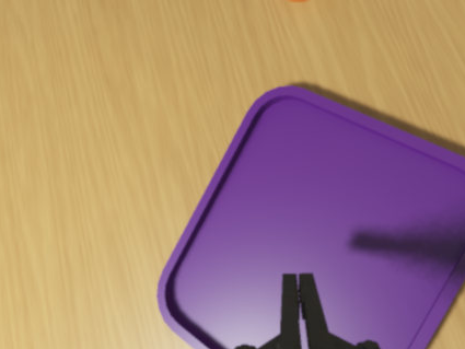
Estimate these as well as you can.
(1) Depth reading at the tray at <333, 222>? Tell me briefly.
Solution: 21.7 centimetres, roughly.
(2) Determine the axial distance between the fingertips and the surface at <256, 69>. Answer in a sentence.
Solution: I'd say 11.8 centimetres.
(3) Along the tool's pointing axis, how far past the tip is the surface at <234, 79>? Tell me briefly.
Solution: Still 12.1 centimetres.
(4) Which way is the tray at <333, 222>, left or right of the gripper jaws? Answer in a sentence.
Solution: I'm going with right.
